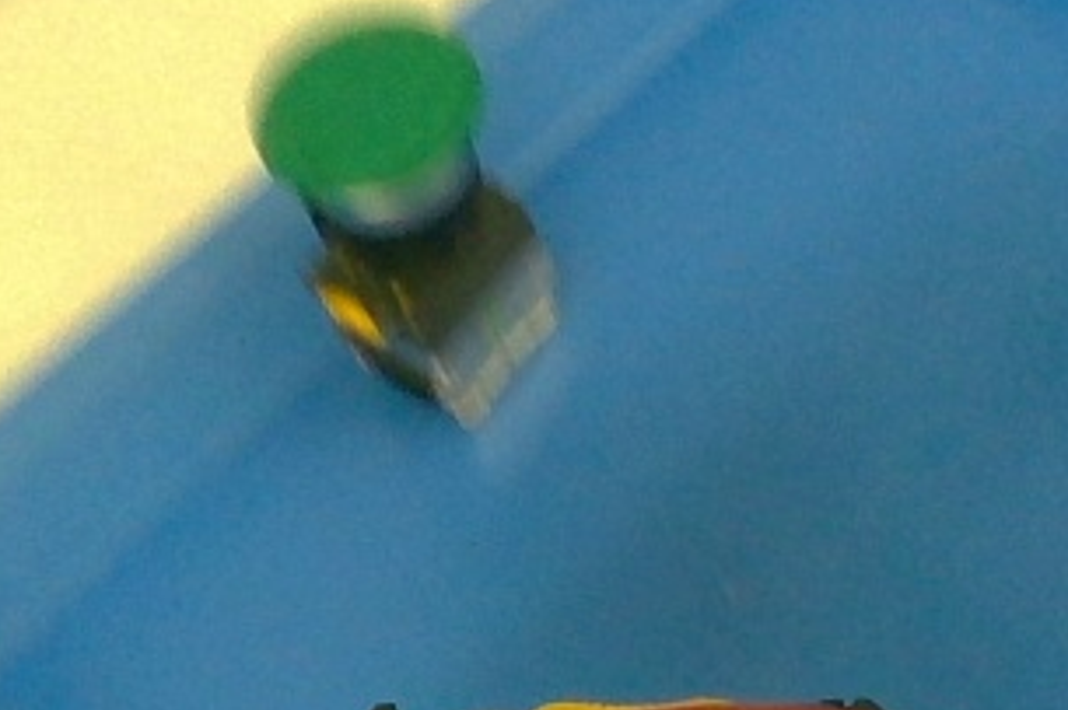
Q1. Does the green-capped button surpass 2 inches in width? Return JSON.
A1. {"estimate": false}

Q2. The tray is how far from the camera (inches)? Return JSON.
A2. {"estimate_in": 11.1}

Q3. Measure the tray at x=1052, y=183 to the green-capped button at x=369, y=120, straight line. (Unit: inches) Return JSON.
A3. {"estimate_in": 5.7}

